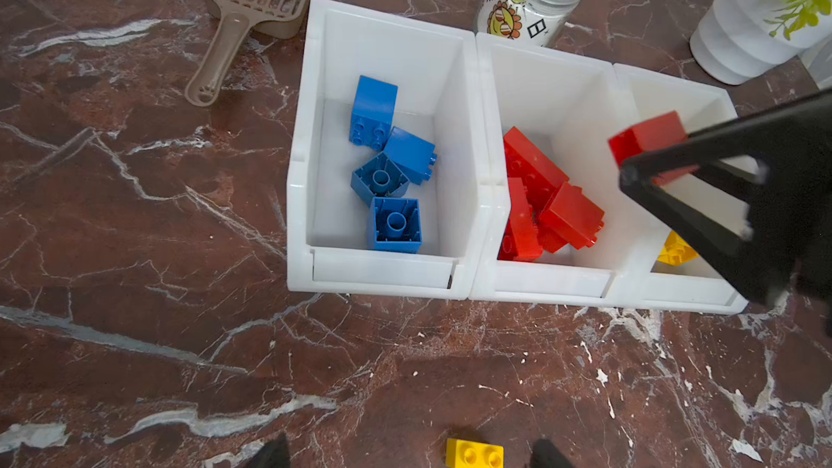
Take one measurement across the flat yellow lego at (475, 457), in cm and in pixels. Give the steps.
Real size ≈ 3.6 cm
Edges: (445, 453), (503, 462)
Apparent size = √((503 − 445)² + (462 − 453)²) = 59 px
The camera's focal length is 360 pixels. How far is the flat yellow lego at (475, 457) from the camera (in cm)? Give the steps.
Depth = focal length × real size ÷ apparent size = 360 × 3.6 ÷ 59 = 22.0 cm
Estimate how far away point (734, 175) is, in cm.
18.3
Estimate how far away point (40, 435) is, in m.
0.20
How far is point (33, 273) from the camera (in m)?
0.22
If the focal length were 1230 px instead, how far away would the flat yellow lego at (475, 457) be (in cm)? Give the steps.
Depth = focal length × real size ÷ apparent size = 1230 × 3.6 ÷ 59 = 75.1 cm
